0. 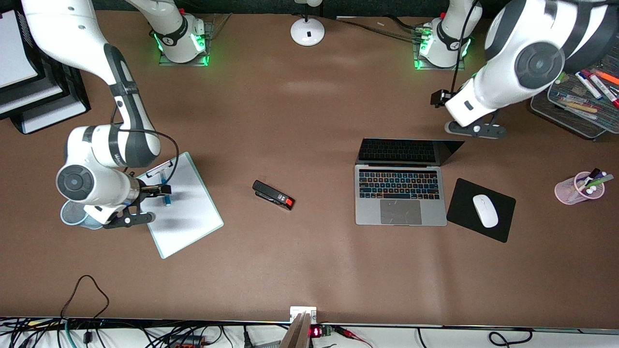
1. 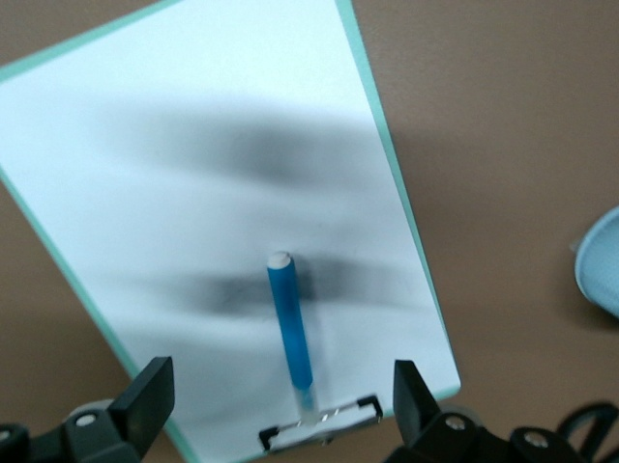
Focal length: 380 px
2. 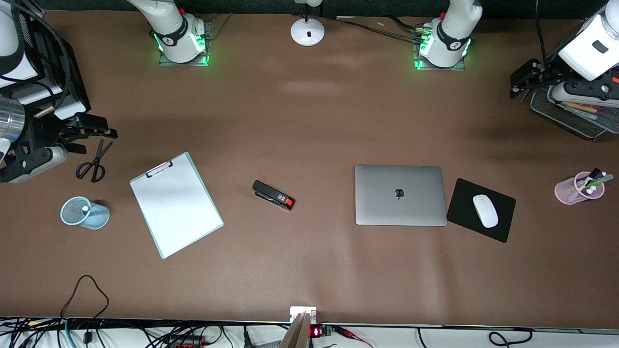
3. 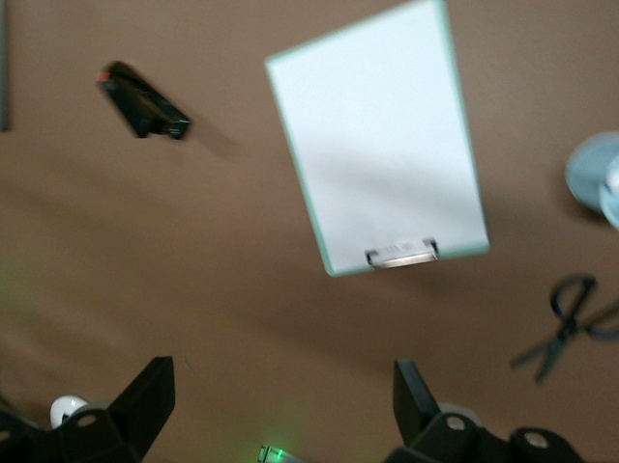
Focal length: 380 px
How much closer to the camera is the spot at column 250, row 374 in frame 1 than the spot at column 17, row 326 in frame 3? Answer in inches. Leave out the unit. 20
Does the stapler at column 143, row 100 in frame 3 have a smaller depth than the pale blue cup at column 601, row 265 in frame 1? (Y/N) N
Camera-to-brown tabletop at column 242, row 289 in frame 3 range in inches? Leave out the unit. 24
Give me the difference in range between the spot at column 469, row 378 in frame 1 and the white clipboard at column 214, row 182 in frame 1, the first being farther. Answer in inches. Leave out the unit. 2
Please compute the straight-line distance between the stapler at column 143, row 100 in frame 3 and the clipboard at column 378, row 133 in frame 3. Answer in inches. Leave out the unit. 13
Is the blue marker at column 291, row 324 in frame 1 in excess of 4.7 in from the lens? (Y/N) Y
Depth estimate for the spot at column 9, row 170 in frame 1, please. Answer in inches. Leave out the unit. 9
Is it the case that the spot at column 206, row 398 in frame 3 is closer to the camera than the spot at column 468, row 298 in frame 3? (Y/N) N
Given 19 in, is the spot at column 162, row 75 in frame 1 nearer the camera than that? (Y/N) Y
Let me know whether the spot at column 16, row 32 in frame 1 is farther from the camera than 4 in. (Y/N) Y
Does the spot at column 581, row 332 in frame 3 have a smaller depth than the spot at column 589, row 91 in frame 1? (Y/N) N
